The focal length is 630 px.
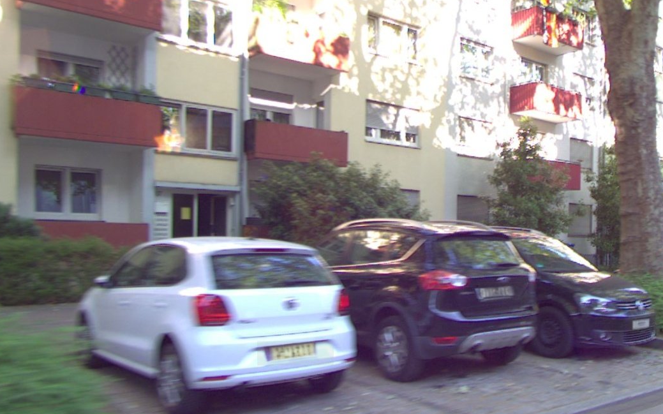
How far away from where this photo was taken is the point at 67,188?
16978 millimetres

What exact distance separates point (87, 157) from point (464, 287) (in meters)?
13.3

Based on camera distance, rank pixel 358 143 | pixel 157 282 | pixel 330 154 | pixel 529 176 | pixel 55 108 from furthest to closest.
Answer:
pixel 529 176
pixel 358 143
pixel 330 154
pixel 55 108
pixel 157 282

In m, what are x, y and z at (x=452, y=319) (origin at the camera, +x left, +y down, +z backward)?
(-1.21, 1.08, -6.17)

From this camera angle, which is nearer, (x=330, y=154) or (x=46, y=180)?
(x=330, y=154)

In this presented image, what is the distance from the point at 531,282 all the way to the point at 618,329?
68.1 inches

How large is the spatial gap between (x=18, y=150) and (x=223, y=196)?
202 inches

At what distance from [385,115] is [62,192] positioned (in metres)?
9.89

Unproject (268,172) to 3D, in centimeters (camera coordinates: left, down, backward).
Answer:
(153, -83, -1635)

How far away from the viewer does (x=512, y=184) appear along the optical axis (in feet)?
70.5

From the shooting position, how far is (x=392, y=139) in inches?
841

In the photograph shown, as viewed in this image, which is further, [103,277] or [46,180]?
[46,180]

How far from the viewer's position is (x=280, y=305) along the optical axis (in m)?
5.34

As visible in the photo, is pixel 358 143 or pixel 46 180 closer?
pixel 358 143

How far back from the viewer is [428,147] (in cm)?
2203

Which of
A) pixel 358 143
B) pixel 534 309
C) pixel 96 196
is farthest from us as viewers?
pixel 358 143

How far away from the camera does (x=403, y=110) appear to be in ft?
70.9

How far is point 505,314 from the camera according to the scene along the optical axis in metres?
6.44

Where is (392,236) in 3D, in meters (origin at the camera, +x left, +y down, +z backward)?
(-0.70, 0.33, -7.10)

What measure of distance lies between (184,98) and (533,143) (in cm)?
1114

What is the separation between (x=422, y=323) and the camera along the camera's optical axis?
6.30m

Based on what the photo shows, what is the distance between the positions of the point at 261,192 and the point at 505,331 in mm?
10468

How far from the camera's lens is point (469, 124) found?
23.4 meters
